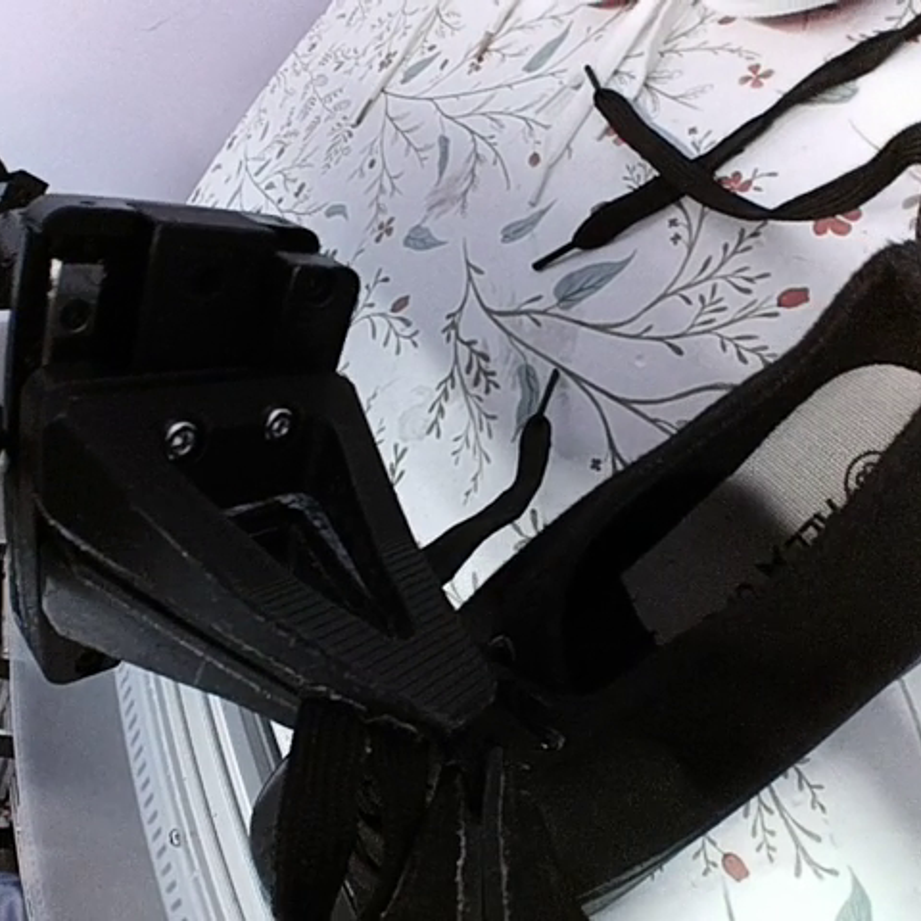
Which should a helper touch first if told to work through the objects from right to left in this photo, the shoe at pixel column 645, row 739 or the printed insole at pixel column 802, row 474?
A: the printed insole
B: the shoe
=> A
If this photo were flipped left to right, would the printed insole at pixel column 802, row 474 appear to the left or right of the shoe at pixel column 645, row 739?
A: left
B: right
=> A
